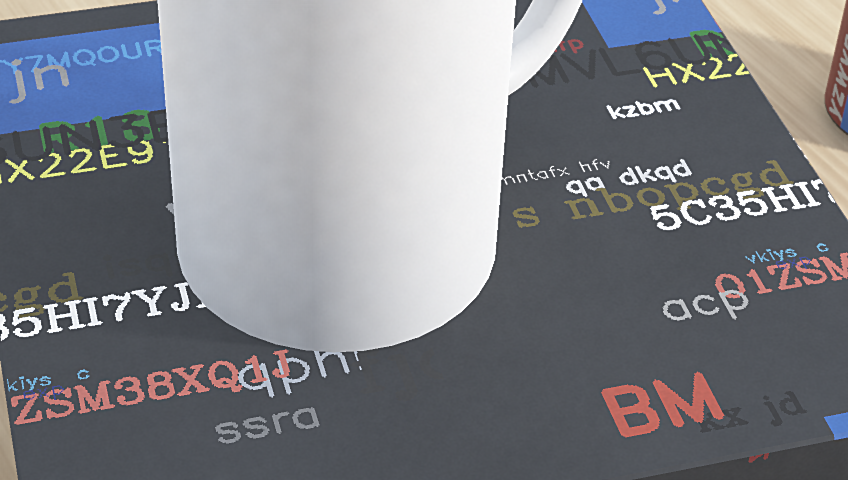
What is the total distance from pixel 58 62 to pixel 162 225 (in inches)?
2.58

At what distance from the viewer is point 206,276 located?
1.235ft

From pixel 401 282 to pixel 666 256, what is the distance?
0.07 m

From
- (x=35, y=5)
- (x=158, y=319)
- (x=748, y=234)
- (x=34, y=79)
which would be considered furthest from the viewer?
(x=35, y=5)

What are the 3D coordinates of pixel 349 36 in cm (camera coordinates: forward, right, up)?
(32.2, -1.3, 3.6)

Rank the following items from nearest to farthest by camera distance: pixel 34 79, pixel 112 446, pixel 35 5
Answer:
pixel 112 446, pixel 34 79, pixel 35 5

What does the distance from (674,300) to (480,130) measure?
64 mm

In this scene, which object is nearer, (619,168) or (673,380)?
(673,380)

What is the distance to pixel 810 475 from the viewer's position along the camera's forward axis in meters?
0.37

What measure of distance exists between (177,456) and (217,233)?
0.04 metres

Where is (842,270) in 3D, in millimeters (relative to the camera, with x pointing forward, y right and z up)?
(398, 90, -7)

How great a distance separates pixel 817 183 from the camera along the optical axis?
419 mm

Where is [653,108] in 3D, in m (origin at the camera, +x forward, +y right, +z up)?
(0.438, 0.055, 0.031)

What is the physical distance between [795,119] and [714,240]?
0.864 feet

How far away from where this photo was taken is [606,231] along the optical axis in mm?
405

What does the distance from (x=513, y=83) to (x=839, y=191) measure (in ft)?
0.83

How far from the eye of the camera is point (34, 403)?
362mm

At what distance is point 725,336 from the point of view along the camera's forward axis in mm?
382

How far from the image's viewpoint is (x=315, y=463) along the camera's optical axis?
1.157 ft

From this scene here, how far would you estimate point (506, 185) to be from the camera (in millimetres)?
415

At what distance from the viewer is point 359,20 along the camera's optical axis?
32.0 centimetres

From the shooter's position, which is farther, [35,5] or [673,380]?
[35,5]

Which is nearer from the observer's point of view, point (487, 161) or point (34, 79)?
point (487, 161)
